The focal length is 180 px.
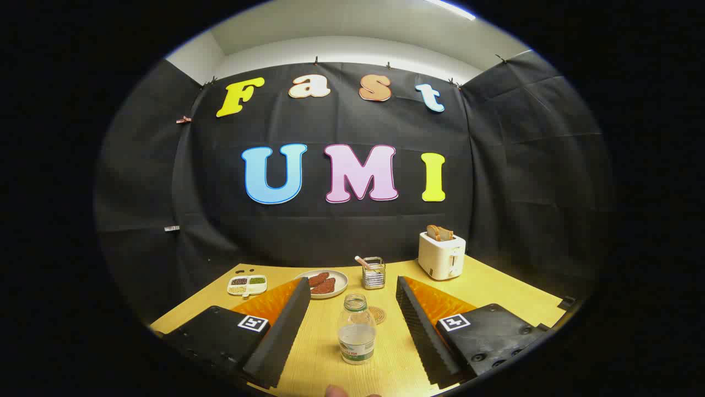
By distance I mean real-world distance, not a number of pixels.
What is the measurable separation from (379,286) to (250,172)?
2.481ft

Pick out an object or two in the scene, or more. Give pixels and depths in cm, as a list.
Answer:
- round coaster [378, 314]: 39.0 cm
- white toaster [441, 255]: 55.1 cm
- tabletop [495, 289]: 40.5 cm
- small divided dish [247, 284]: 50.0 cm
- plate [337, 288]: 54.7 cm
- bottle [356, 330]: 19.7 cm

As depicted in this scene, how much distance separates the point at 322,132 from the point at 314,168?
214 millimetres

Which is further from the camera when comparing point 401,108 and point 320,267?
point 401,108

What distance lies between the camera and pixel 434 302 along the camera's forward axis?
9.5cm

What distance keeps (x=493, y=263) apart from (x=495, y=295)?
2.277ft

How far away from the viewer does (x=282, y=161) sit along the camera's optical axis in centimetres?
74.5

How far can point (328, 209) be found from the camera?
798 millimetres

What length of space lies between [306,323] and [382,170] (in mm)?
778

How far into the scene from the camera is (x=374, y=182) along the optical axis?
2.775ft

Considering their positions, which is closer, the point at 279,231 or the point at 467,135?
the point at 279,231

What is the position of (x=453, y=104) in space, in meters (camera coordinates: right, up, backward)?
(0.698, 0.852, -0.987)

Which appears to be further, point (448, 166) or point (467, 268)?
point (448, 166)

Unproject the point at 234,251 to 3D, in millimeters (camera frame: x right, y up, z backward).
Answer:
(-612, -257, -717)

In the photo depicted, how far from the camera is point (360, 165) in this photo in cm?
83.0

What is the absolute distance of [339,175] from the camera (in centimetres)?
80.6

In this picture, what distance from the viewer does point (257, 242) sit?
2.396 feet

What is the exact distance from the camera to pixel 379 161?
850 mm
